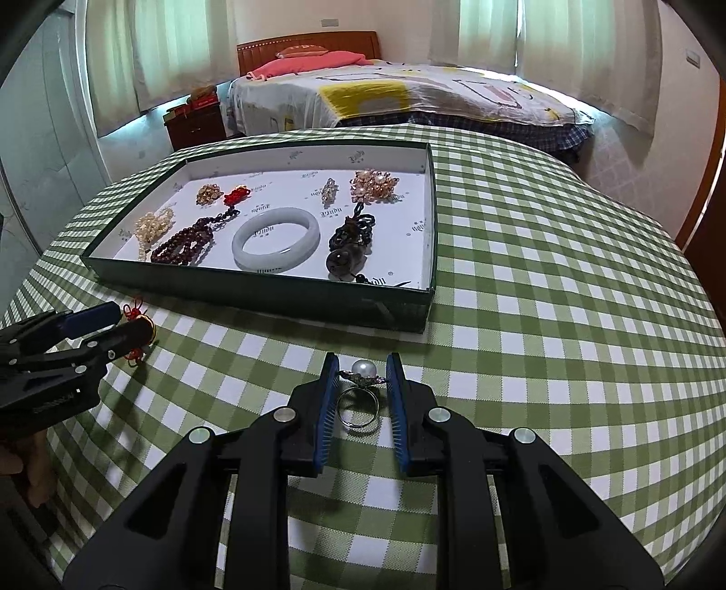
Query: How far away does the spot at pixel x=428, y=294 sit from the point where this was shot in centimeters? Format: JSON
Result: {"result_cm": 12.4}
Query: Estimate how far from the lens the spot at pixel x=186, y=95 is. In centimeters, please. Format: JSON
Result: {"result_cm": 154.1}
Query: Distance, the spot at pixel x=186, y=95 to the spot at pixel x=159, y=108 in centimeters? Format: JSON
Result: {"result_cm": 27.0}
